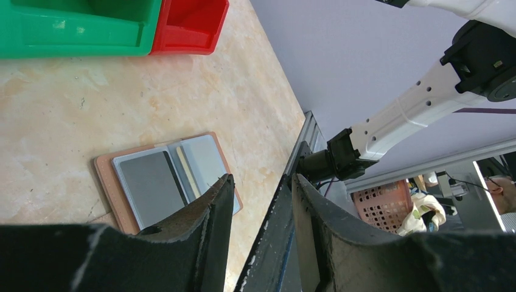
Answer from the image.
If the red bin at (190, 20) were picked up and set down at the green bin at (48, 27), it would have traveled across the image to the left.
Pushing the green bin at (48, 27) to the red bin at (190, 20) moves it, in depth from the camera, farther
